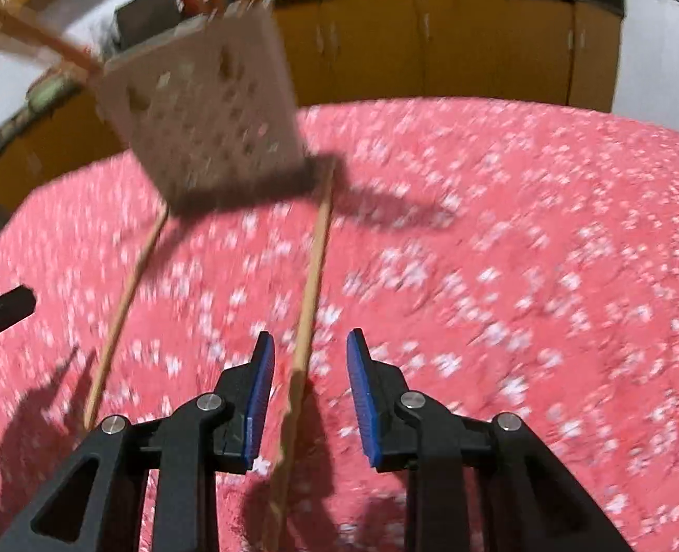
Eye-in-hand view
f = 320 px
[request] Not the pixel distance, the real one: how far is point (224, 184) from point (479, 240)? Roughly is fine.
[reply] 0.19 m
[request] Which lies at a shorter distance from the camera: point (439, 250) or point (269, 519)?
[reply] Point (269, 519)
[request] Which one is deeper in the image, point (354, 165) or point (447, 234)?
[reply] Point (354, 165)
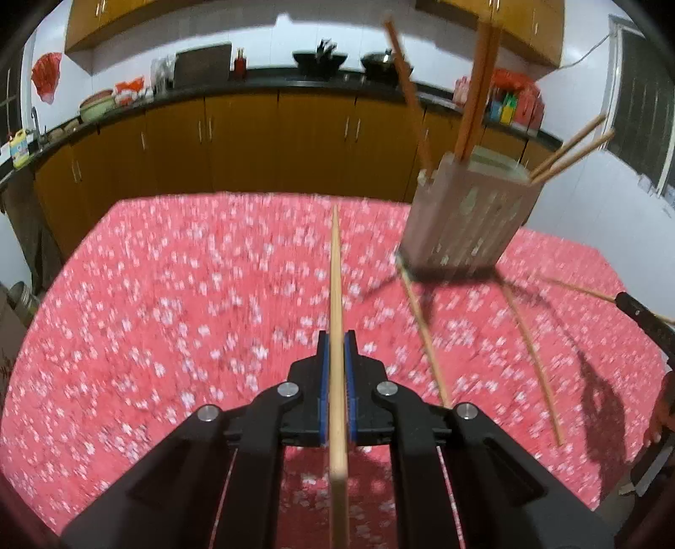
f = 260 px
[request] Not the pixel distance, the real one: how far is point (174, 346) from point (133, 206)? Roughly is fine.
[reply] 0.31 m
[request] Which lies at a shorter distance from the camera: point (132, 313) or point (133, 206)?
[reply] Point (132, 313)
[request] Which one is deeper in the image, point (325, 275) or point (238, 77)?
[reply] Point (238, 77)
